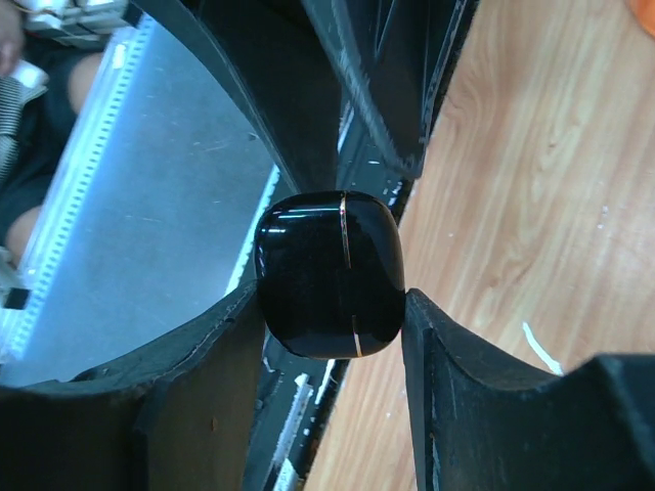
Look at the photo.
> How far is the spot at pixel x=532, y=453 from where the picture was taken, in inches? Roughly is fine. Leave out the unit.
2
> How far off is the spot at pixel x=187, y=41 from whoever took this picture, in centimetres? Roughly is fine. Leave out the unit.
17
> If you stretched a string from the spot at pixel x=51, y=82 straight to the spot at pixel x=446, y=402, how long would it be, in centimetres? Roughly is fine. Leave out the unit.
104
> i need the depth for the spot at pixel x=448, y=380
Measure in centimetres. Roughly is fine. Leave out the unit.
7
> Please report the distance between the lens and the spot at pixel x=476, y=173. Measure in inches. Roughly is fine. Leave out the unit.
11
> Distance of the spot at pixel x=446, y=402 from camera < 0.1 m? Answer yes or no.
yes
